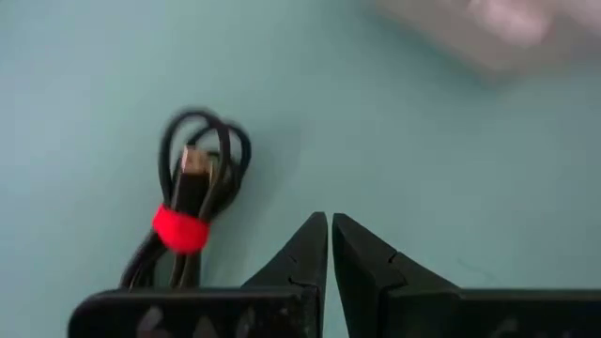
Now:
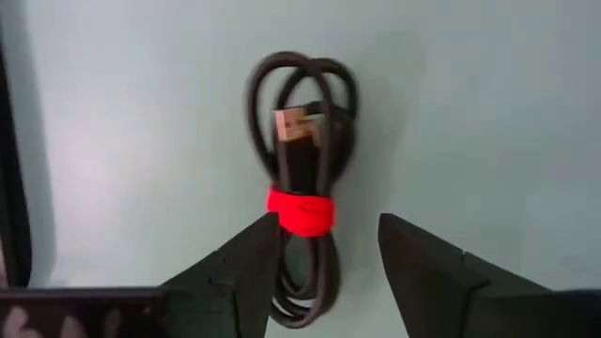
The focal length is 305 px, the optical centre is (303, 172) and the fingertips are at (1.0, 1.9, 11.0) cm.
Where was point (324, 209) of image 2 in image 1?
[200, 233]
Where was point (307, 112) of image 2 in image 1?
[208, 154]
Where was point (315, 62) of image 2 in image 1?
[221, 119]
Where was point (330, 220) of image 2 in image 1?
[203, 242]
